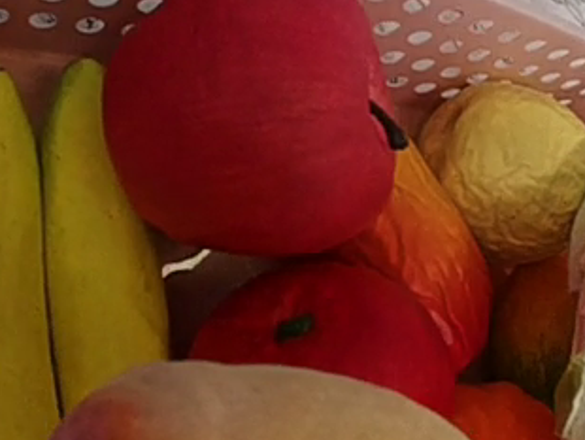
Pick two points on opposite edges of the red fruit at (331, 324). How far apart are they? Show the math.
Physical size ≈ 6.1 cm
Edges: (224, 300), (449, 351)
Size in pixels = sqrt((449 - 224)^2 + (351 - 300)^2) = 231 px
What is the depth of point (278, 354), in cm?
14.8
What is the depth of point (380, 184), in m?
0.147
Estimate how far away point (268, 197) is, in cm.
13.5
